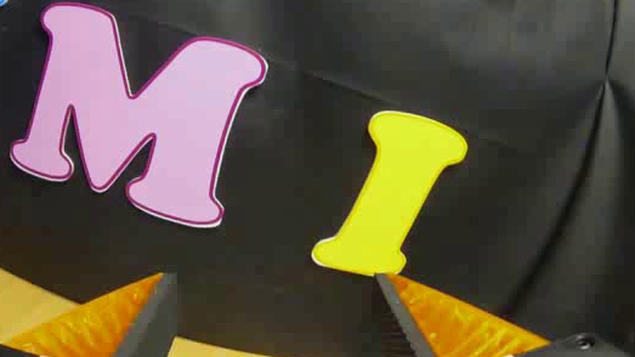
What is the distance between the surface at 590,165 and the surface at 373,226, measured point to point?
Options: 17.2 inches | 9.1 inches | 4.8 inches
17.2 inches
Can you tell how far the surface at 41,96 is from the camera?
Options: 25.3 inches | 12.0 inches | 36.6 inches | 17.4 inches
17.4 inches
The surface at 590,165 closer than 12 inches to the lens?
Options: Yes | No
No
the depth at the surface at 157,94?
Options: 19.0 inches | 40.9 inches | 88.2 inches
19.0 inches
I'd like the distance from the camera to the surface at 373,226.
Options: 15.7 inches | 23.5 inches
23.5 inches
quick q: the surface at 219,259 under 10 inches from the cam?
Options: No | Yes
No
What depth does the camera see the surface at 16,310 at?
Options: 9.1 inches | 20.0 inches | 13.5 inches
20.0 inches
